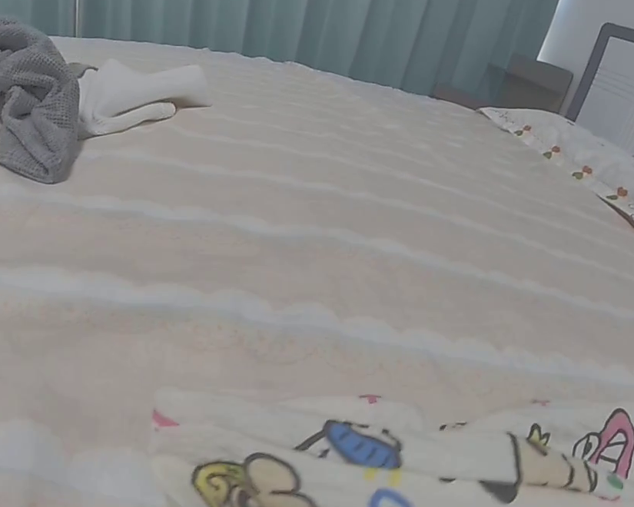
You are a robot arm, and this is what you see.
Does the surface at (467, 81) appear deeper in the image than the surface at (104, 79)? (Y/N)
Y
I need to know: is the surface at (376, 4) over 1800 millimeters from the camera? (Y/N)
N
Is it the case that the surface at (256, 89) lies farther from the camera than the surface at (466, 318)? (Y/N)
Y
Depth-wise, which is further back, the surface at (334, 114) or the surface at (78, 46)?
The surface at (78, 46)
